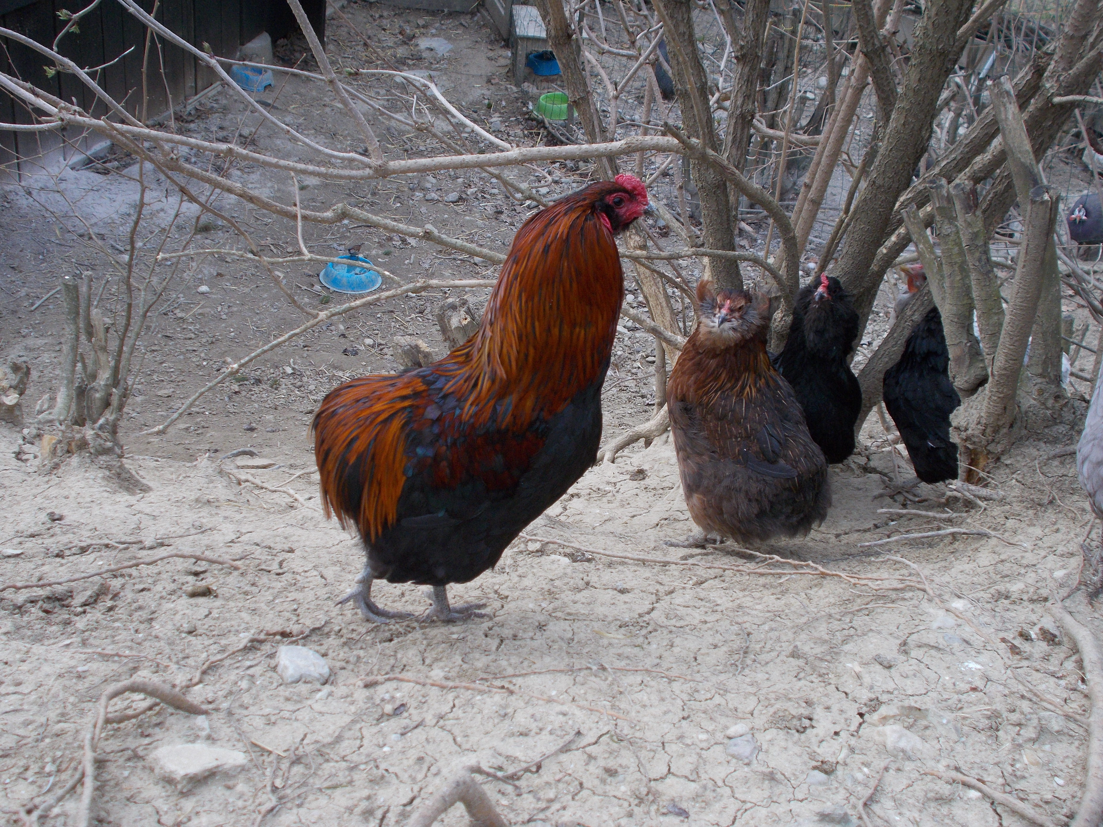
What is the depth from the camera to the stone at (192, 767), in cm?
118.5
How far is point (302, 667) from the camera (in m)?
1.372
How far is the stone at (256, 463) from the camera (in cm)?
225.0
